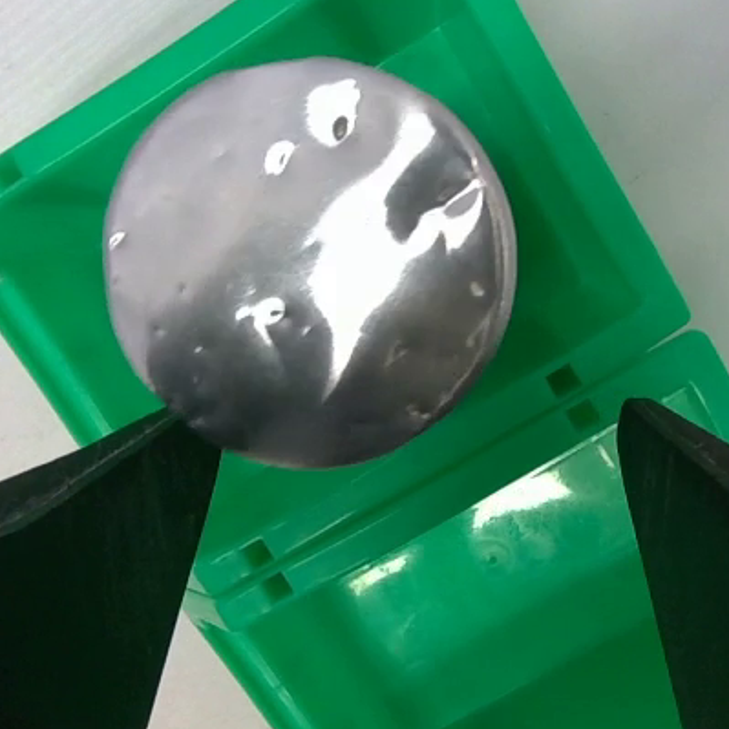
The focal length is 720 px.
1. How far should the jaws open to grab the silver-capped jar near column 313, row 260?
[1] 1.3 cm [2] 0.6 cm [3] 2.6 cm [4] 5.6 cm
4
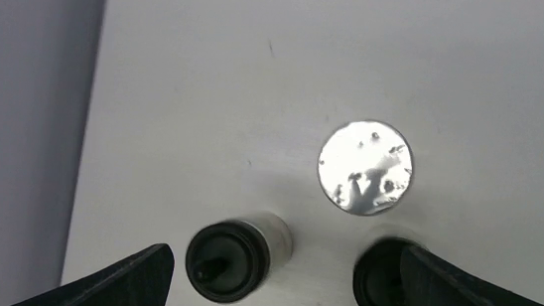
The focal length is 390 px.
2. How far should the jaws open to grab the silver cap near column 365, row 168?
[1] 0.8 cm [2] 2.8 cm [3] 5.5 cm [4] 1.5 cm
3
